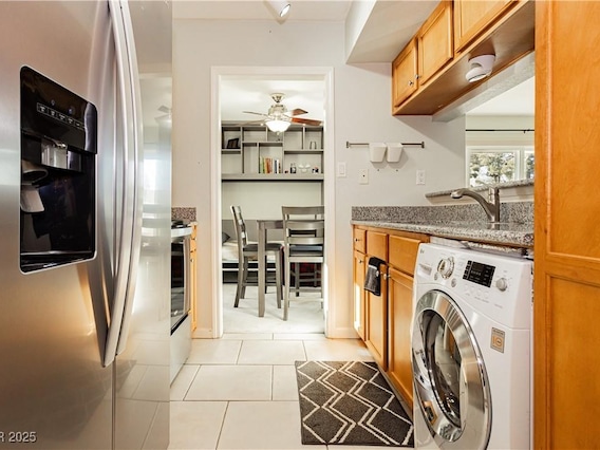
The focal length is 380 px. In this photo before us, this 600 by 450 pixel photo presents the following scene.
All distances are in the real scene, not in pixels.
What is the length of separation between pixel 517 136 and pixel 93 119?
2.40m

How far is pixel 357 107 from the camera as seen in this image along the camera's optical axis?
2.92m

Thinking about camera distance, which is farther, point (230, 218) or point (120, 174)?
point (230, 218)

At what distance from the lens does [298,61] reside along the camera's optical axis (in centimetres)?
293

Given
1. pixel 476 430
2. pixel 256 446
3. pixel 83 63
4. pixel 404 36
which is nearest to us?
pixel 83 63

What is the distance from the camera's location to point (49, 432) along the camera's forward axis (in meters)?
0.71

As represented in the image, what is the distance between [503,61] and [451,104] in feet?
2.28

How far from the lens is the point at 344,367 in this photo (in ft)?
7.75

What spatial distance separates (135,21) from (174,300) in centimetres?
159

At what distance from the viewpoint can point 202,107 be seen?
2929 mm

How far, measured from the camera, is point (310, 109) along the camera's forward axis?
558cm

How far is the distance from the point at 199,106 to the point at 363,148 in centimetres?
131

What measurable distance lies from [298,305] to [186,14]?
9.32 ft

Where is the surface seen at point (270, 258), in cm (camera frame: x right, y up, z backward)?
(-39, -45, -508)

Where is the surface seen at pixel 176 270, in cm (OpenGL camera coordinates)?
(-73, -27, -227)

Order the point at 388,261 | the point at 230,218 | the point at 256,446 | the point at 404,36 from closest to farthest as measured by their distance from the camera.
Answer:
the point at 256,446 → the point at 388,261 → the point at 404,36 → the point at 230,218

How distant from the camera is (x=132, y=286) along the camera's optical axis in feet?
3.09

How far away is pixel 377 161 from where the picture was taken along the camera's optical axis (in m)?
2.89

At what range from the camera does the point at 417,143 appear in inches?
115

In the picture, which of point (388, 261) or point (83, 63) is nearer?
point (83, 63)

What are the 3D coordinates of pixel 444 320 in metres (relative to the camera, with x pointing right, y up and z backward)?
(0.47, -0.31, -1.21)

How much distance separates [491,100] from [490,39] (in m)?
0.87

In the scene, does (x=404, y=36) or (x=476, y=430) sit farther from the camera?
(x=404, y=36)
